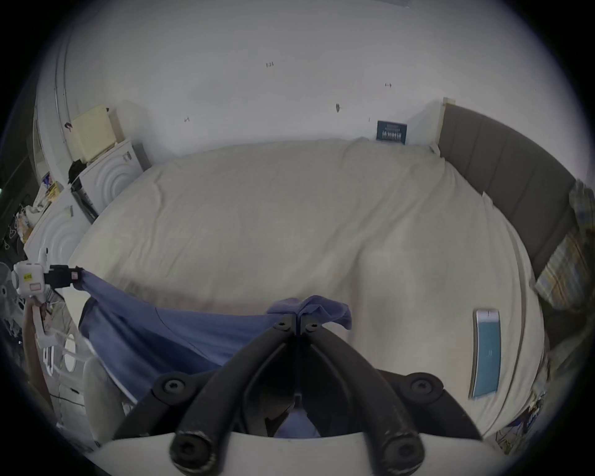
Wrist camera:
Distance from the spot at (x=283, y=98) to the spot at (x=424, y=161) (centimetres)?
77.3 centimetres
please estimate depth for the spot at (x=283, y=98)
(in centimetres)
76.4 centimetres
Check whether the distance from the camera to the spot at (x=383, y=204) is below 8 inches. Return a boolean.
false
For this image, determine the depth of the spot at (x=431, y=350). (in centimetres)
17.5 centimetres
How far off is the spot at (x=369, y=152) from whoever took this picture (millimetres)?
650 millimetres
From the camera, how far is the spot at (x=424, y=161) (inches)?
22.4 inches
